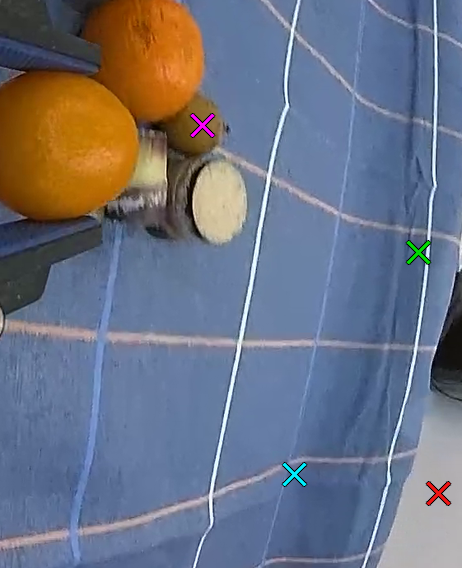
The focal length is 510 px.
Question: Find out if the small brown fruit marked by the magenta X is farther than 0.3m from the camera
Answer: No

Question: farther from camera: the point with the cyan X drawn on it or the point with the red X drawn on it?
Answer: point with the red X drawn on it

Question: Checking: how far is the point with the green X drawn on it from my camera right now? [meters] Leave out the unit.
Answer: 0.372

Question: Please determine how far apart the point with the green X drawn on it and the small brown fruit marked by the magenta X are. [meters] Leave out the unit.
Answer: 0.244

